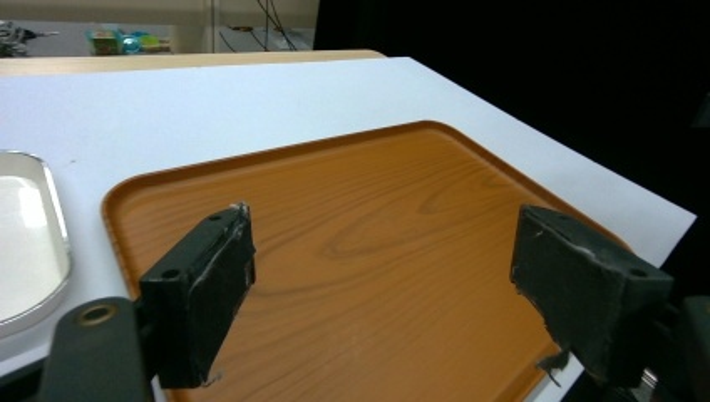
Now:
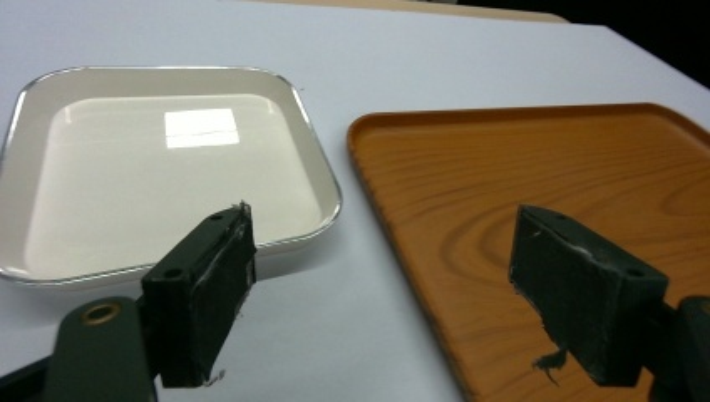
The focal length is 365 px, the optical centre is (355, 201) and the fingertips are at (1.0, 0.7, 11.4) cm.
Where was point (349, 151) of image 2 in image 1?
[102, 218]
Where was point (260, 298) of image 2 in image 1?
out of view
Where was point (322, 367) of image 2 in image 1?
out of view
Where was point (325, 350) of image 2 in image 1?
out of view
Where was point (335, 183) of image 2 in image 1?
[68, 254]
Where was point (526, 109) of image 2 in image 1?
[307, 144]
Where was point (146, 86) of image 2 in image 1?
out of view
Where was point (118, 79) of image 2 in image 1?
out of view
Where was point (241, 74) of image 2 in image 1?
out of view
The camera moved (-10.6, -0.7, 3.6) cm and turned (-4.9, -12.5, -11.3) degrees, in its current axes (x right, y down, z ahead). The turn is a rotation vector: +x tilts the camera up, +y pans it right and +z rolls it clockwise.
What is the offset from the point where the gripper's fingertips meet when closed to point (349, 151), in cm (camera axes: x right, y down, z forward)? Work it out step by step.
Same point in image 1: (102, 218)
Lens distortion: small
Without the rotation = (102, 218) rotated by (4.9, 12.5, 11.3) degrees = (209, 149)
Shift in x = 209 − 349 = -140 px
Pixels from centre = 209 − 355 = -146 px
Depth = (focal length × move right − pixels from centre × move ahead) / shift = (365 × (-10.6) − (-146) × 3.6) / (-140) = (-3869 − (-525.6)) / (-140) = -3343.4 / (-140) = 23.9 cm
Right of the camera = (x − centre x) × depth / focal length = (349 − 355) × 23.9 / 365 = -0.4 cm
Down from the camera = (y − centre y) × depth / focal length = (151 − 201) × 23.9 / 365 = -3.3 cm
Offset = (right, down, depth) − fingertips = (-0.4, -3.3, 23.9) − (1.0, 0.7, 11.4) = (-1.4, -4.0, 12.5) cm
Between the fingers? no
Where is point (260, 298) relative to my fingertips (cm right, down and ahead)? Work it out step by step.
Same point in image 1: out of view, so can't triangulate
Depth by eye ≈ 17.0 cm
Right of the camera = (x − centre x) × depth / focal length = (260 − 355) × 17.0 / 365 = -4.4 cm
Down from the camera = (y − centre y) × depth / focal length = (298 − 201) × 17.0 / 365 = 4.5 cm
Offset = (right, down, depth) − fingertips = (-4.4, 4.5, 17.0) − (1.0, 0.7, 11.4) = (-5.4, 3.8, 5.6) cm
Between the fingers? no
